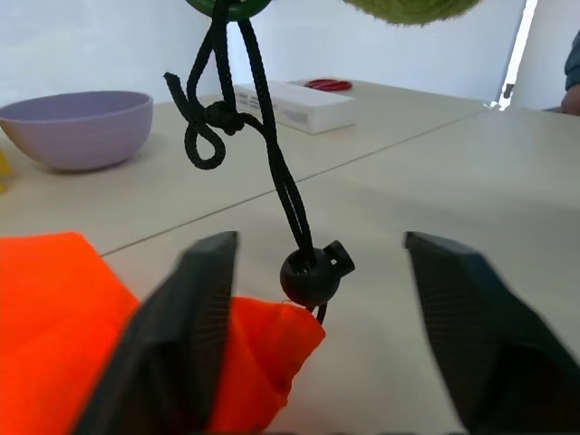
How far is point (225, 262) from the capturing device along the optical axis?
95 mm

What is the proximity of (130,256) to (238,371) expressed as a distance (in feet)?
0.514

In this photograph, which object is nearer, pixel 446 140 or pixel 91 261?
pixel 91 261

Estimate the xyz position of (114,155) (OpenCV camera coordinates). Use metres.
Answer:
(-0.166, -0.060, 0.334)

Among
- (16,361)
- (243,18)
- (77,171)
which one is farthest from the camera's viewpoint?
(77,171)

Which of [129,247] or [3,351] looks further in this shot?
[129,247]

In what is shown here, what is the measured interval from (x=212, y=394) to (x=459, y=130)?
49.3 cm

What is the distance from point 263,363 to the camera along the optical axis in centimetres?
9.8

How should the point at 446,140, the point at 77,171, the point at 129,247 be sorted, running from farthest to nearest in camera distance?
1. the point at 446,140
2. the point at 77,171
3. the point at 129,247

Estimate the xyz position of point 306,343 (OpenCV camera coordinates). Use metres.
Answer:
(0.004, 0.036, 0.102)

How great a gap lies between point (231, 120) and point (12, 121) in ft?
0.972

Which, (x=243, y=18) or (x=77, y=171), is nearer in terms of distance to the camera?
(x=243, y=18)

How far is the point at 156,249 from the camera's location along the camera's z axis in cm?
22.6

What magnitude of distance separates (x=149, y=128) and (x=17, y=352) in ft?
0.901

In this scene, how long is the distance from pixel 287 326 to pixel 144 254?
0.152m

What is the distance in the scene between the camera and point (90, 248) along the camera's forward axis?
183mm

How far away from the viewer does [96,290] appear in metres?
0.156

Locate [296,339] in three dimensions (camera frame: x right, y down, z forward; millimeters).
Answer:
(2, 34, 101)

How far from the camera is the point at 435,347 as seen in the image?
90 millimetres

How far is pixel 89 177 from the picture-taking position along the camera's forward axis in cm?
33.0

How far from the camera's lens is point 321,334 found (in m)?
0.106

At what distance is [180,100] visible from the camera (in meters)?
0.091

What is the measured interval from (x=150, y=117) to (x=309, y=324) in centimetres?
32.0
